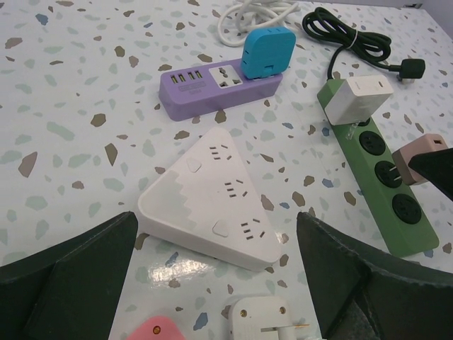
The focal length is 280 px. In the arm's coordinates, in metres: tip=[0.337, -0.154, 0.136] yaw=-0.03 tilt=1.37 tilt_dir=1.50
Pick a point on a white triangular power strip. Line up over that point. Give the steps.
White triangular power strip: at (202, 207)
Going straight down, the gripper lands at: (190, 265)
Offset right in the picture ~ 0.003 m
Offset up in the picture ~ 0.040 m
Picture right, in the arm's axes = (cos(yaw), sin(yaw)) = (cos(-0.03), sin(-0.03)) = (1.000, -0.030)
Picture up, in the arm's axes = (-sin(yaw), cos(yaw)) = (0.030, 1.000)
Move = offset right * picture right + offset up * picture up = 0.003 * (1.000, -0.030) + 0.040 * (0.030, 1.000) = (0.004, 0.040) m
Target = tip + move = (0.337, -0.154) + (0.004, 0.040) = (0.341, -0.114) m
Length of the move = sqrt(0.004**2 + 0.040**2) = 0.040 m
Already lined up (within 0.02 m)? 0.040 >= 0.02, so no
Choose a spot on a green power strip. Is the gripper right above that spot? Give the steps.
Green power strip: at (405, 239)
Going straight down, the gripper lands at: (190, 265)
Offset right in the picture ~ 0.226 m
Offset up in the picture ~ 0.033 m
Picture right, in the arm's axes = (cos(yaw), sin(yaw)) = (cos(-0.03), sin(-0.03)) = (1.000, -0.030)
Picture up, in the arm's axes = (-sin(yaw), cos(yaw)) = (0.030, 1.000)
Move = offset right * picture right + offset up * picture up = 0.226 * (1.000, -0.030) + 0.033 * (0.030, 1.000) = (0.227, 0.026) m
Target = tip + move = (0.337, -0.154) + (0.227, 0.026) = (0.564, -0.128) m
Length of the move = sqrt(0.227**2 + 0.026**2) = 0.228 m
Lined up (within 0.02 m)? 0.228 >= 0.02, so no
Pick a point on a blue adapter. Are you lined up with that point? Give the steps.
Blue adapter: at (270, 45)
Going straight down, the gripper lands at: (190, 265)
Offset right in the picture ~ 0.065 m
Offset up in the picture ~ 0.229 m
Picture right, in the arm's axes = (cos(yaw), sin(yaw)) = (cos(-0.03), sin(-0.03)) = (1.000, -0.030)
Picture up, in the arm's axes = (-sin(yaw), cos(yaw)) = (0.030, 1.000)
Move = offset right * picture right + offset up * picture up = 0.065 * (1.000, -0.030) + 0.229 * (0.030, 1.000) = (0.072, 0.227) m
Target = tip + move = (0.337, -0.154) + (0.072, 0.227) = (0.409, 0.073) m
Length of the move = sqrt(0.072**2 + 0.227**2) = 0.238 m
Lined up (within 0.02 m)? 0.238 >= 0.02, so no
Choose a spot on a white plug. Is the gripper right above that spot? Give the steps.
White plug: at (361, 95)
Going straight down, the gripper lands at: (190, 265)
Offset right in the picture ~ 0.166 m
Offset up in the picture ~ 0.171 m
Picture right, in the arm's axes = (cos(yaw), sin(yaw)) = (cos(-0.03), sin(-0.03)) = (1.000, -0.030)
Picture up, in the arm's axes = (-sin(yaw), cos(yaw)) = (0.030, 1.000)
Move = offset right * picture right + offset up * picture up = 0.166 * (1.000, -0.030) + 0.171 * (0.030, 1.000) = (0.171, 0.166) m
Target = tip + move = (0.337, -0.154) + (0.171, 0.166) = (0.508, 0.012) m
Length of the move = sqrt(0.171**2 + 0.166**2) = 0.238 m
Lined up (within 0.02 m)? 0.238 >= 0.02, so no
